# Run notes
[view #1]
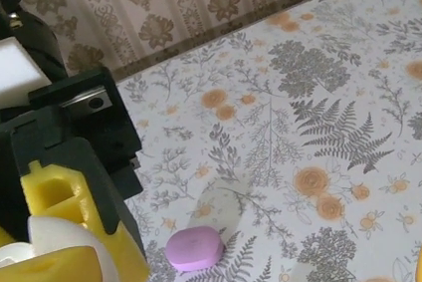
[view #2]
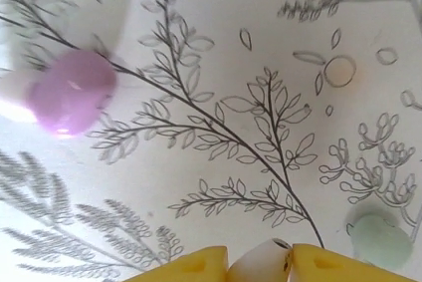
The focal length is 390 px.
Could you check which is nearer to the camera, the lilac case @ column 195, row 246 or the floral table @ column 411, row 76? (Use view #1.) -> The lilac case.
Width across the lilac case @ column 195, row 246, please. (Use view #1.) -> 4.3cm.
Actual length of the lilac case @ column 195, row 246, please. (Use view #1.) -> 6.3cm.
